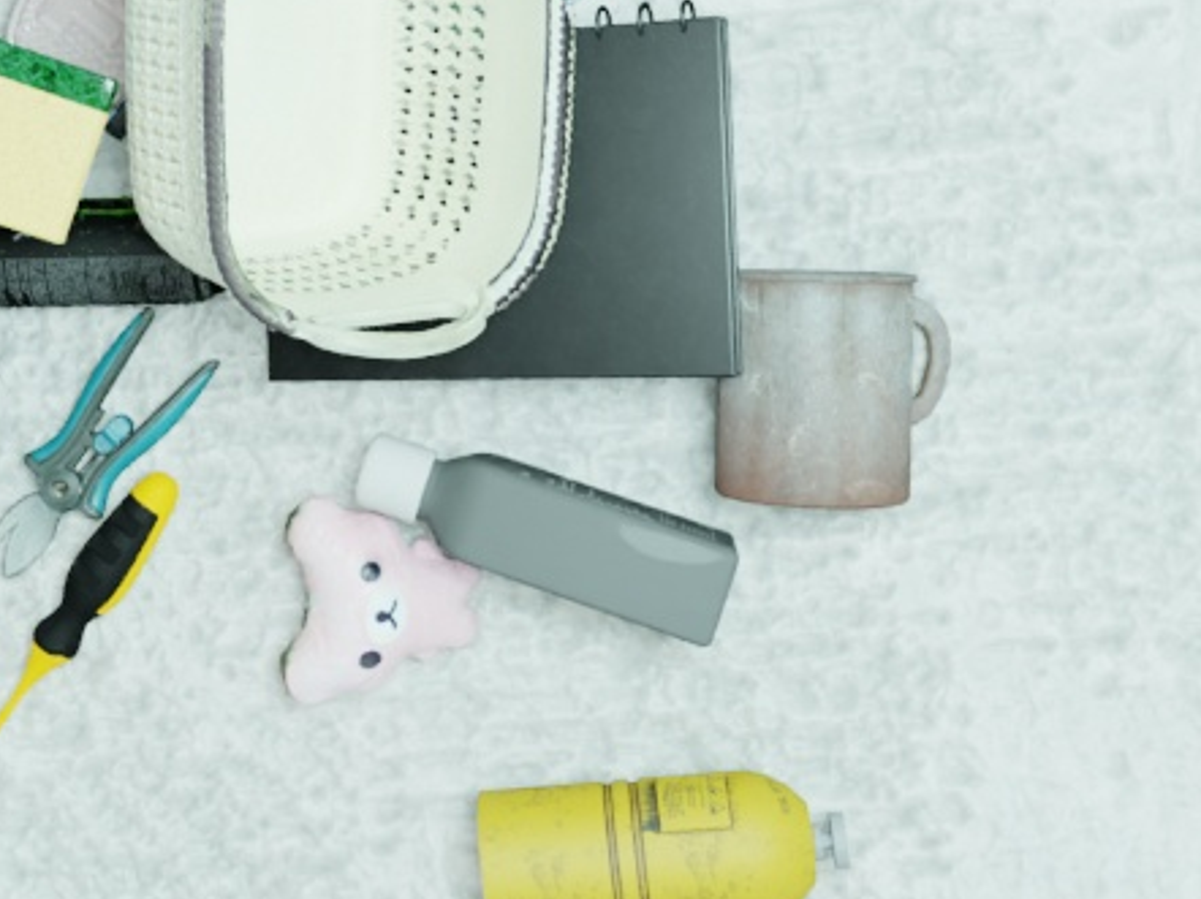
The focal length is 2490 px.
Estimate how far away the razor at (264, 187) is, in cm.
120.0
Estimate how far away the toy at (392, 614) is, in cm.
117.9
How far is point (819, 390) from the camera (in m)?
1.091
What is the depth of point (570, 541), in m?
1.130
